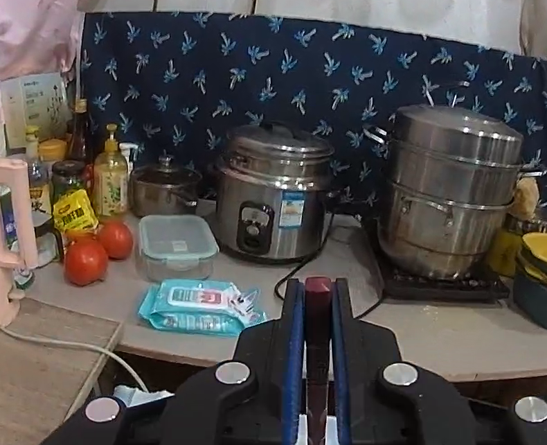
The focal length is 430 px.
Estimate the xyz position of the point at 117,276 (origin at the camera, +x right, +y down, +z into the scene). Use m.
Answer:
(-0.298, 0.106, 0.772)

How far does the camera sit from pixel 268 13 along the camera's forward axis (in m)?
1.056

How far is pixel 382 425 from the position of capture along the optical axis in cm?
7.1

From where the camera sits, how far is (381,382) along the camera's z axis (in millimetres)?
78

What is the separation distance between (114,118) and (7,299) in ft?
2.270

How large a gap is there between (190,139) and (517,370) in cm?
94.4

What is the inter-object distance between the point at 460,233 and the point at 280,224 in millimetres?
350

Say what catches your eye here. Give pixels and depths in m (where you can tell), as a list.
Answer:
- rice cooker (278, 201): 0.827 m
- dark red chopstick (314, 430)
- counter (455, 339): 0.691 m
- steel steamer pot (444, 201): 0.728 m

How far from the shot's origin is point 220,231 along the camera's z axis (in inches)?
35.36

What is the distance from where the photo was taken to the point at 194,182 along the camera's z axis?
1029 mm

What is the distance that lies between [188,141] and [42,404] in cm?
82.4

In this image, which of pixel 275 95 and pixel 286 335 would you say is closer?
pixel 286 335

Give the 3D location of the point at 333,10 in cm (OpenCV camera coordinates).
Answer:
(15.5, -57.4, 104.5)

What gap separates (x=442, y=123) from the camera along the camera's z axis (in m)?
0.705

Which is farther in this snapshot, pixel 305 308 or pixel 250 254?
pixel 250 254

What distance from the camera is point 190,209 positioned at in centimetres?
102.5

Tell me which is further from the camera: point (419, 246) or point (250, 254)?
point (250, 254)

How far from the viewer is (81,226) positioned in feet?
2.785
